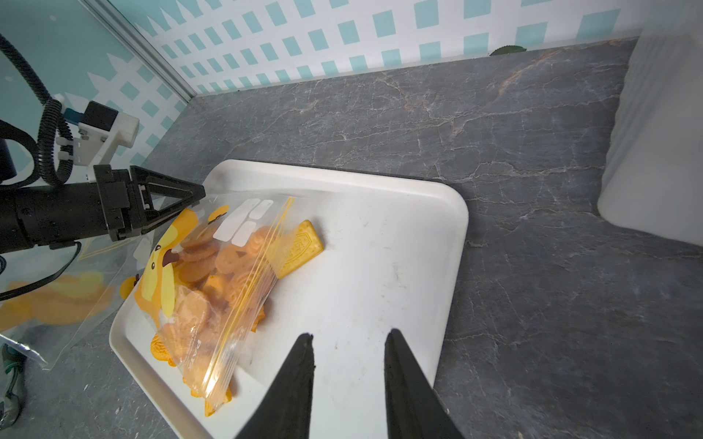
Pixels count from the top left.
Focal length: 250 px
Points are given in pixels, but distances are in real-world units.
[request] Compute the norm of the vector from the spot at pixel x=151, y=123 to the spot at pixel x=361, y=202.
[reply] 26.6 inches
[request] Say the depth of the spot at pixel x=151, y=123.
[reply] Estimated at 25.2 inches.
[request] For this image, is the spot at pixel x=119, y=81 less than 50 inches away from the camera? Answer yes or no.
[reply] Yes.
[request] Need depth of the spot at pixel x=361, y=202 from the camera.
[reply] It's roughly 10.6 inches from the lens.
[request] Report the point-to-point distance between the spot at pixel x=119, y=81 and the spot at pixel x=504, y=166.
[reply] I get 31.7 inches.
[request] Is the distance from the camera to the spot at pixel x=483, y=203 smaller than the distance from the camera to the spot at pixel x=96, y=83? Answer yes or no.
[reply] Yes.
[request] Could you estimate how far the spot at pixel x=353, y=118 is from the camera?
[reply] 13.7 inches from the camera.
[request] How far away does the spot at pixel x=504, y=166 sit from the point where this was shot?
[reply] I'd estimate 9.0 inches.
